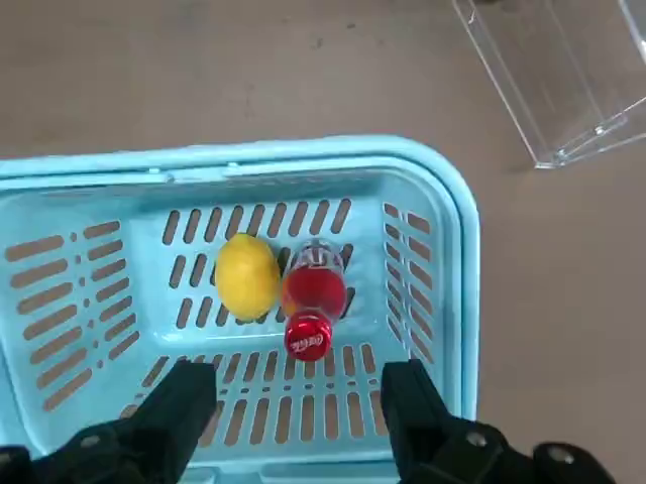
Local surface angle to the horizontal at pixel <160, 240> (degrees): 5 degrees
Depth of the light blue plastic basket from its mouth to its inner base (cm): 17.8 centimeters
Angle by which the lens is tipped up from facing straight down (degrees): 12 degrees
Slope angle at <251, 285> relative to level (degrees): 14 degrees
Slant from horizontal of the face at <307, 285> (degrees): 70 degrees
